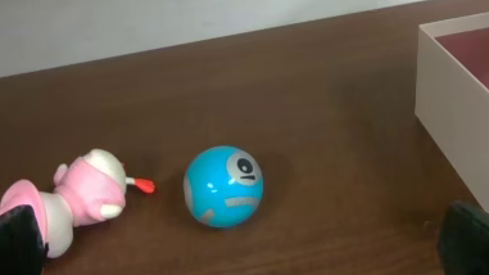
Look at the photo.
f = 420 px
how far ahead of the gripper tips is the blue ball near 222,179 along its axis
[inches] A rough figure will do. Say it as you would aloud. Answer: six inches
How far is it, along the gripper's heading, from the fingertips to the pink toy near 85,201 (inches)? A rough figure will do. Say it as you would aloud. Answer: seven inches
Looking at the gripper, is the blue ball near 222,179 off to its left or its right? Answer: left
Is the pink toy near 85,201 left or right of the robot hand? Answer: left
